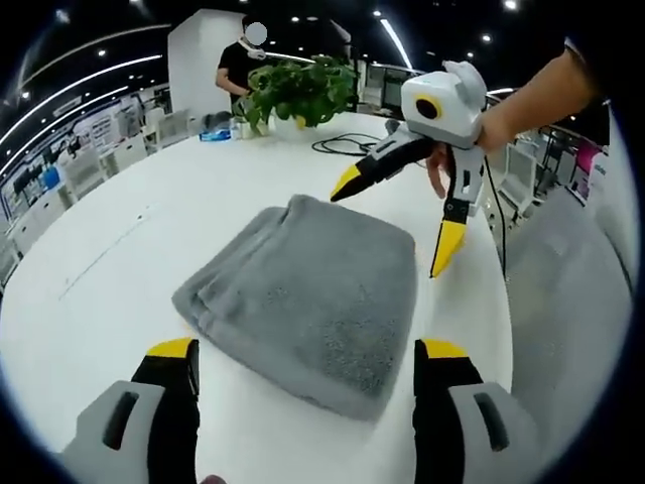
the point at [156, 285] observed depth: 19.5 cm.
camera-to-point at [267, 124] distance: 65.1 cm.
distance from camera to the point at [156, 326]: 15.8 cm.
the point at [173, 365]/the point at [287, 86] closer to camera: The point at [173, 365].
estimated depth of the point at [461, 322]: 17.2 cm.
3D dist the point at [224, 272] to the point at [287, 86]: 57.2 cm.
